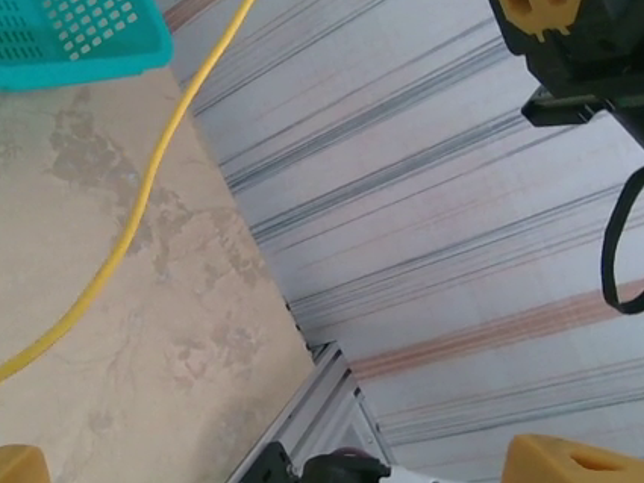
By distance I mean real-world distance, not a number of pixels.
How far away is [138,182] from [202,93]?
23.4 cm

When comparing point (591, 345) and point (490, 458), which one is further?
point (490, 458)

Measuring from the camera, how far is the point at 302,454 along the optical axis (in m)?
0.656

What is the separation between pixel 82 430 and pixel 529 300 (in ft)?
1.669

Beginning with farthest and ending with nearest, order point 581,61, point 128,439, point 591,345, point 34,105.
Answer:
point 591,345
point 34,105
point 128,439
point 581,61

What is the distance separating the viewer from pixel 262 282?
707 millimetres

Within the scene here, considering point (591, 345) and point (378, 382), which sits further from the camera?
point (378, 382)

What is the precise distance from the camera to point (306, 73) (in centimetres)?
71.2

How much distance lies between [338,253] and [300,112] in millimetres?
184

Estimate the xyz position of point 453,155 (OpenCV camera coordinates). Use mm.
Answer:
(147, -97, 685)

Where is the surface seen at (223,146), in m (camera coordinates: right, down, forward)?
(-0.131, -0.127, 0.777)

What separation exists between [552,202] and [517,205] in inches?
1.39

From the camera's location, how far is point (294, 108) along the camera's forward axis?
2.397 ft

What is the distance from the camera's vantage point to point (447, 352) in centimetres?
75.9

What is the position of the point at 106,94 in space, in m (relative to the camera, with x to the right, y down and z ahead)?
(-0.217, -0.149, 0.580)

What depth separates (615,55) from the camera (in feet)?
0.620

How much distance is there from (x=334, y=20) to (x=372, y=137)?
0.459 feet

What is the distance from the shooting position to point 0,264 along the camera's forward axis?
1.364 ft

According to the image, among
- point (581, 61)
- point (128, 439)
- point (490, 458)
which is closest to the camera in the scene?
point (581, 61)

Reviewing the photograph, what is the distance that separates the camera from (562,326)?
27.64 inches

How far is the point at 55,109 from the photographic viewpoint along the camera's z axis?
51.3cm

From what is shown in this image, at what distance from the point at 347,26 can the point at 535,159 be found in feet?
0.837

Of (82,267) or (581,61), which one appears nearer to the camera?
(581,61)
